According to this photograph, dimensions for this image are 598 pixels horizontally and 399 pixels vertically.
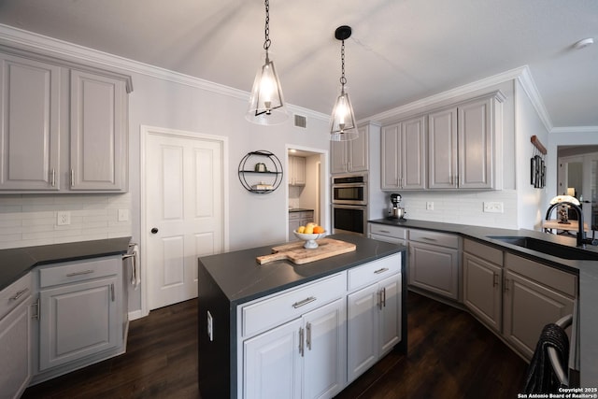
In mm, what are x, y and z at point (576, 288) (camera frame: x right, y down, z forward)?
(1661, 532, 1371)

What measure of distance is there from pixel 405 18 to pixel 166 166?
2.70 metres

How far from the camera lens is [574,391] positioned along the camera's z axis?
0.42m

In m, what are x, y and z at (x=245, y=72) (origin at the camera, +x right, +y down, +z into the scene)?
(-0.61, -1.45, 2.60)

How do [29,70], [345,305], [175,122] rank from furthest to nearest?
[175,122] → [29,70] → [345,305]

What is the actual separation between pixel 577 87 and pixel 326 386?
4598mm

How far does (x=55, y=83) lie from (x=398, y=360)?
3421 mm

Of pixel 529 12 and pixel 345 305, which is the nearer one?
pixel 345 305

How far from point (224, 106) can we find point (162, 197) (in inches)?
53.8

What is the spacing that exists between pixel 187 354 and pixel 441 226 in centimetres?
301

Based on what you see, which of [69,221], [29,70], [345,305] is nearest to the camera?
[345,305]

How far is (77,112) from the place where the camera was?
1838mm

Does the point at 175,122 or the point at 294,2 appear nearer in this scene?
the point at 294,2

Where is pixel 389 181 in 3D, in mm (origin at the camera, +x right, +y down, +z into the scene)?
(1369, -270, 3473)

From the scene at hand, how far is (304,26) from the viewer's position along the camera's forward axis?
74.1 inches

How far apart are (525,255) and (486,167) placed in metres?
1.21

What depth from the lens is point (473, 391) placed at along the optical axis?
59.3 inches

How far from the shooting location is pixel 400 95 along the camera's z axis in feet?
10.5

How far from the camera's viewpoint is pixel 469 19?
179 cm

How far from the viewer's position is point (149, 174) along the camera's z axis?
99.4 inches

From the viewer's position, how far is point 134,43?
2.10m

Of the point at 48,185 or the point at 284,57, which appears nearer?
the point at 48,185

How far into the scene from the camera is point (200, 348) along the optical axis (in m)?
1.42
